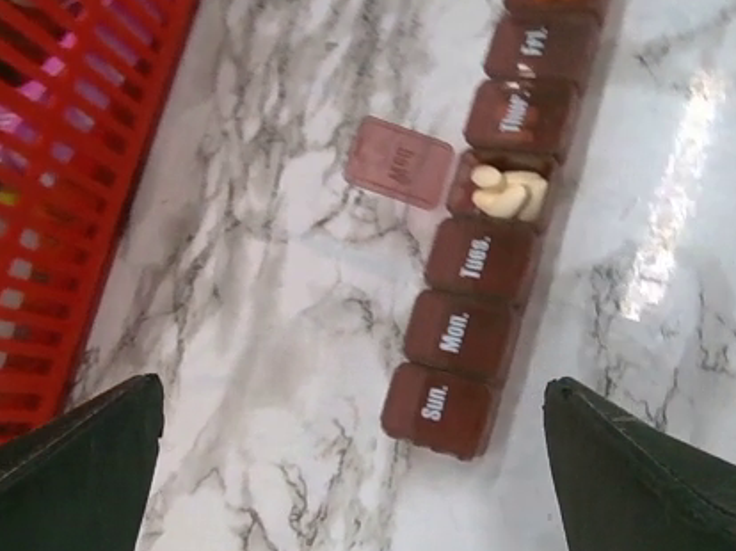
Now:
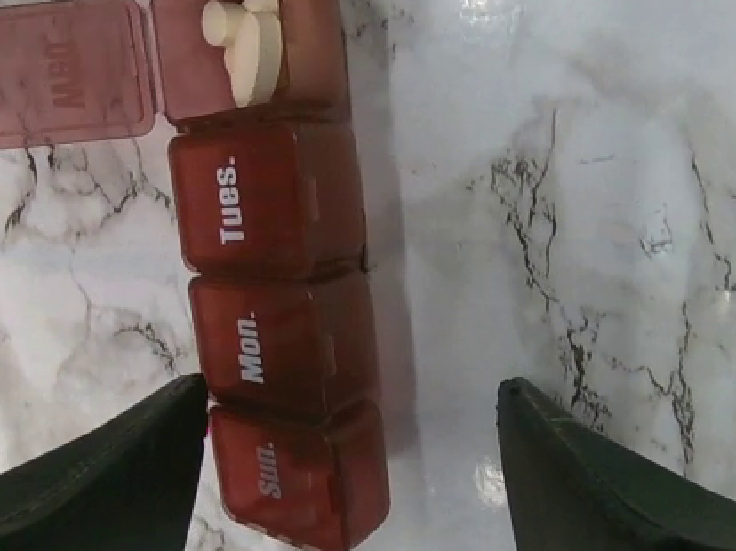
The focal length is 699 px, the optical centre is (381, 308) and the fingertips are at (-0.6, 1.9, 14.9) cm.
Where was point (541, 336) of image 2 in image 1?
[590, 366]
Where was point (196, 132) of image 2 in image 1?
[463, 219]
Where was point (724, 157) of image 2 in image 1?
[718, 296]
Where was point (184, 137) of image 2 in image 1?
[454, 219]
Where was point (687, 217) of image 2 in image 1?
[690, 322]
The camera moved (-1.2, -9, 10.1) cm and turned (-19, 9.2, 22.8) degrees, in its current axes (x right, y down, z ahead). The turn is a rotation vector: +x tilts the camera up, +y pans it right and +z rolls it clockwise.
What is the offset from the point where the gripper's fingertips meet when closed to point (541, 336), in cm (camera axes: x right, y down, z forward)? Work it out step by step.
In image 1: (590, 366)
Lens distortion: small
Without the rotation = (590, 366) rotated by (19, -9.2, -22.8) degrees = (441, 72)
Parallax in y = 72 − 336 = -264 px
Pixels from centre = 72 − 308 = -236 px
Depth = (focal length × move down − pixels from centre × move ahead) / parallax = (699 × (-9) − (-236) × 10.1) / (-264) = (-6291 − (-2383.6)) / (-264) = -3907.4 / (-264) = 14.8 cm
Right of the camera = (x − centre x) × depth / focal length = (541 − 381) × 14.8 / 699 = 3.4 cm
Down from the camera = (y − centre y) × depth / focal length = (336 − 308) × 14.8 / 699 = 0.6 cm
Offset = (right, down, depth) − fingertips = (3.4, 0.6, 14.8) − (-0.6, 1.9, 14.9) = (4.0, -1.3, -0.1) cm
Would the fingertips close on that exact spot? maybe
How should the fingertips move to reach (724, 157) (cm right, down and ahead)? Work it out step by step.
In image 1: (718, 296)
Lens distortion: small
Without the rotation = (718, 296) rotated by (19, -9.2, -22.8) degrees = (536, -48)
Parallax in y = -48 − 157 = -205 px
Pixels from centre = -48 − 308 = -356 px
Depth = (focal length × move down − pixels from centre × move ahead) / parallax = (699 × (-9) − (-356) × 10.1) / (-205) = (-6291 − (-3595.6)) / (-205) = -2695.4 / (-205) = 13.1 cm
Right of the camera = (x − centre x) × depth / focal length = (724 − 381) × 13.1 / 699 = 6.4 cm
Down from the camera = (y − centre y) × depth / focal length = (157 − 308) × 13.1 / 699 = -2.8 cm
Offset = (right, down, depth) − fingertips = (6.4, -2.8, 13.1) − (-0.6, 1.9, 14.9) = (7.0, -4.7, -1.8) cm
Would the fingertips close on that exact spot? no
